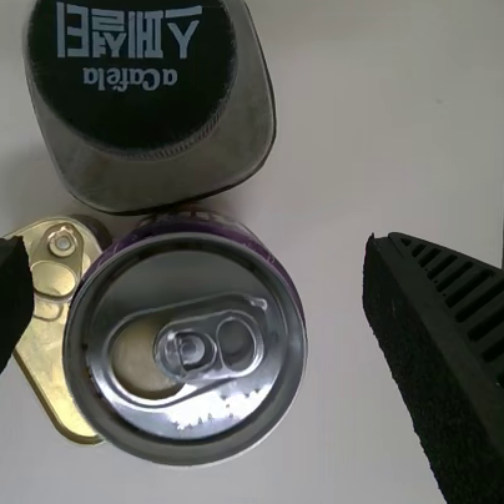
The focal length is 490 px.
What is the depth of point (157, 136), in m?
0.094
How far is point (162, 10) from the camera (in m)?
0.091
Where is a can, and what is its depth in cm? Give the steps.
Position in the image: (186, 336)
Opposite edges: (97, 431), (272, 256)
Size in pixels = sqrt((272 - 97)**2 + (431 - 256)**2) = 247 px
True size ~ 5.6 cm
Depth = focal length * true size / size in pixels = 490 * 5.6 / 247 = 11.1 cm
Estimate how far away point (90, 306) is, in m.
0.110
